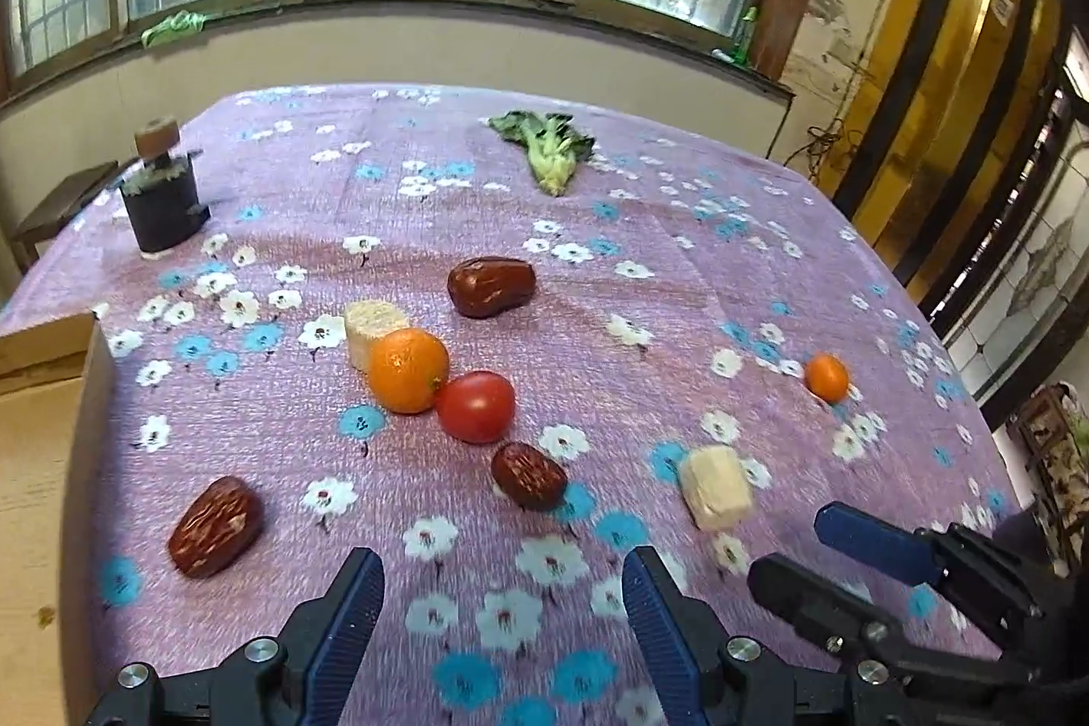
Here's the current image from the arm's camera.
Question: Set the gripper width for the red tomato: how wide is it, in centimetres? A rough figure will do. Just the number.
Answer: 3

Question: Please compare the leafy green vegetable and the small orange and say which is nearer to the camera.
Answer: small orange

